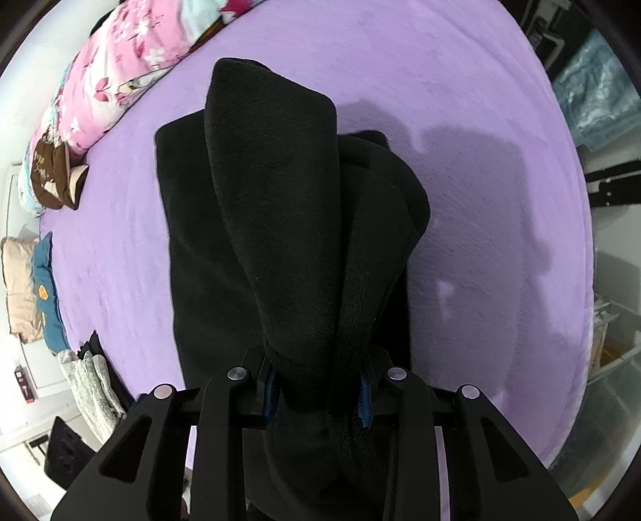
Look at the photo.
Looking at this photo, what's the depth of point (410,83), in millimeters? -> 175 mm.
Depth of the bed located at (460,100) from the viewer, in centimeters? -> 15.9 cm.
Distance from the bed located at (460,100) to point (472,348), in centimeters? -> 22.2 cm.
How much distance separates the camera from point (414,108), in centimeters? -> 17.8 cm.
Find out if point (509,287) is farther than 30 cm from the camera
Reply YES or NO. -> NO.
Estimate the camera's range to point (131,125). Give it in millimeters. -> 356 mm.
